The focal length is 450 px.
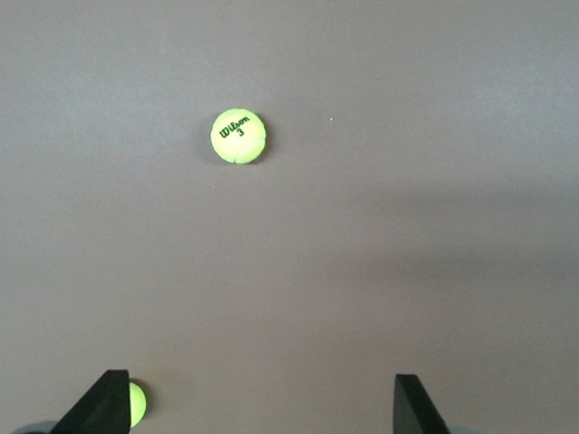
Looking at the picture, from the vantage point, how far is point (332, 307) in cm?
64.4

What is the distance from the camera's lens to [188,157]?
61.3cm

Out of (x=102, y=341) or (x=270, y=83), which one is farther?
(x=102, y=341)

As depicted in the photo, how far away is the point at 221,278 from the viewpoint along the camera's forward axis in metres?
0.639

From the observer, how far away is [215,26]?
58.5 cm

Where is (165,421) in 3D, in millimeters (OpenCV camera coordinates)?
(-191, 315, 677)

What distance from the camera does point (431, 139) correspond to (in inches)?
23.83

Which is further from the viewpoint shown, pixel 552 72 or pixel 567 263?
pixel 567 263

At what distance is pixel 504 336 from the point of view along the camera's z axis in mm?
649

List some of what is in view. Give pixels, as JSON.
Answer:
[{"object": "yellow-green tennis ball", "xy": [138, 404]}]

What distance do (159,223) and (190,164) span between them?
0.094 meters

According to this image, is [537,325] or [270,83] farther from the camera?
[537,325]

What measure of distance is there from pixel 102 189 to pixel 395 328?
0.460m

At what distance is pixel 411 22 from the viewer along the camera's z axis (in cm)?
58.2

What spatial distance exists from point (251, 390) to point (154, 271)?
230mm

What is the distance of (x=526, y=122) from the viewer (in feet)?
1.970

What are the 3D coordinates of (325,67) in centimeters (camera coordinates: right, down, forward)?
(4.8, -19.5, 59.2)

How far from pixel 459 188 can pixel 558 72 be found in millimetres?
195
